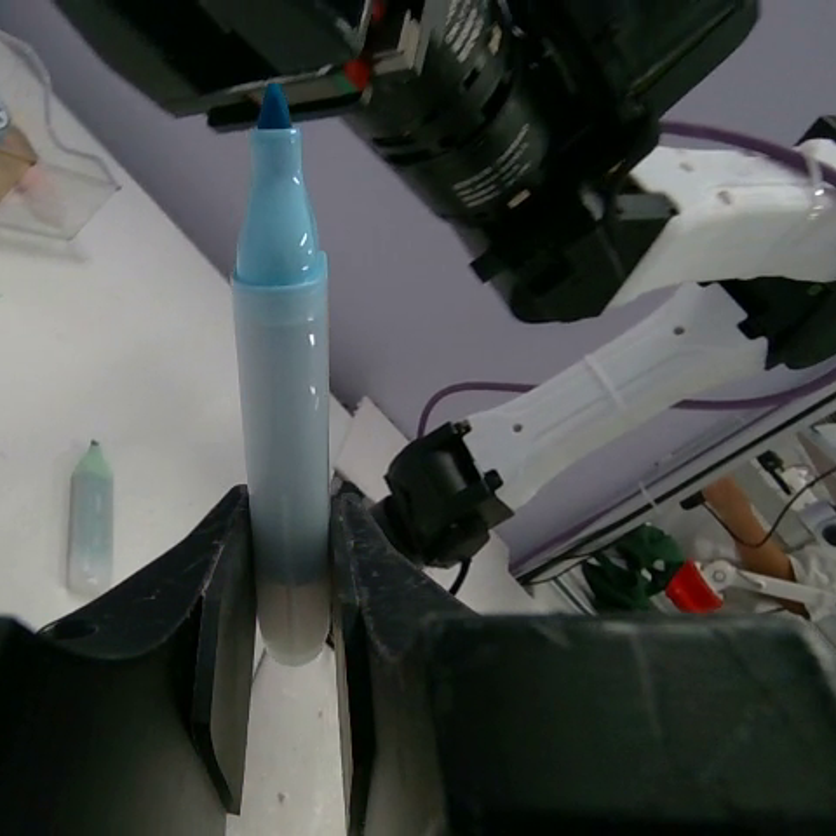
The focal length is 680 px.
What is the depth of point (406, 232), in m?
0.735
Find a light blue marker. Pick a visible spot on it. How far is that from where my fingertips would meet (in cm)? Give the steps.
Where the fingertips would meet: pixel (295, 502), depth ≈ 14.9 cm
Light blue marker: pixel (279, 283), depth ≈ 9.8 cm
Ahead = object depth − fingertip depth = 9.8 − 14.9 = -5.1 cm
Right of the fingertips ≈ 0.0 cm
Down from the fingertips ≈ -3.7 cm
Distance = √(ahead² + right² + down²) = √((-5.1)² + 0.0² + (-3.7)²) = 6.3 cm
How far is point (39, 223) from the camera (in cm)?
51.1
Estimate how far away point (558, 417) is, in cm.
46.4
